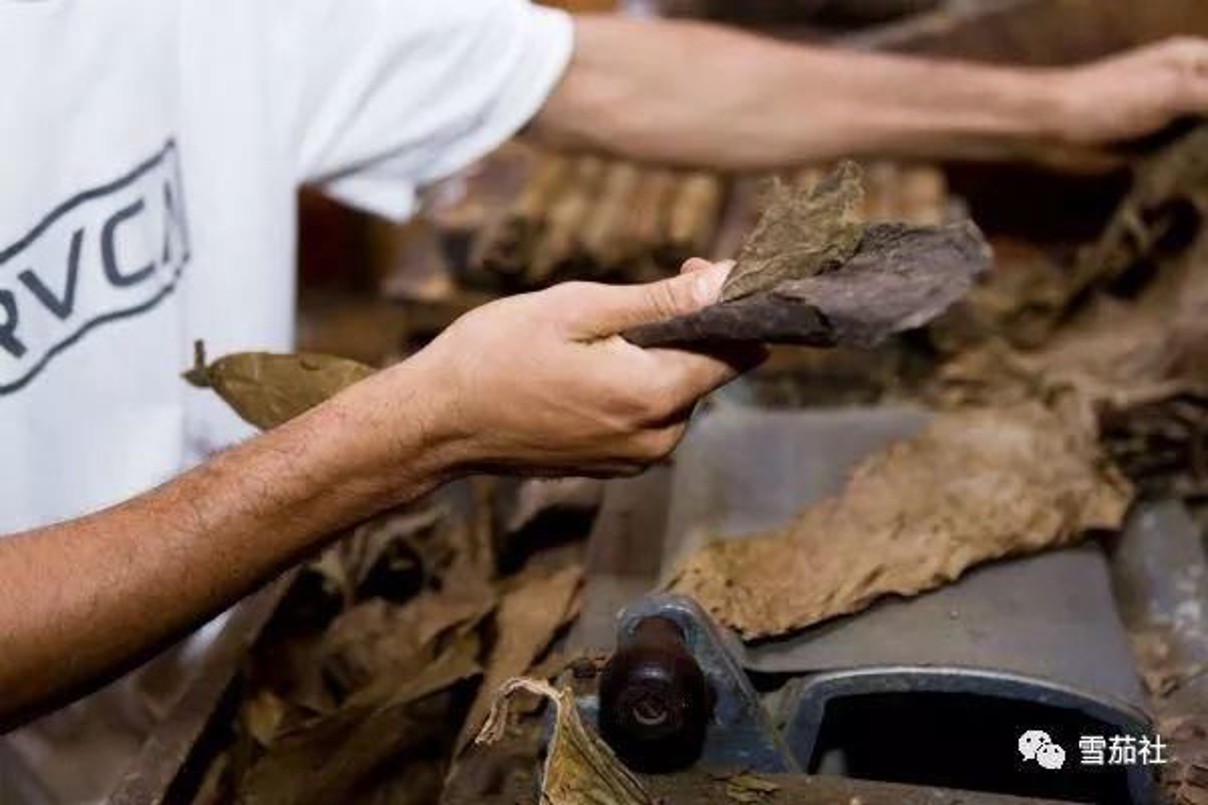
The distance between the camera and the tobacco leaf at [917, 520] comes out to 109 centimetres.
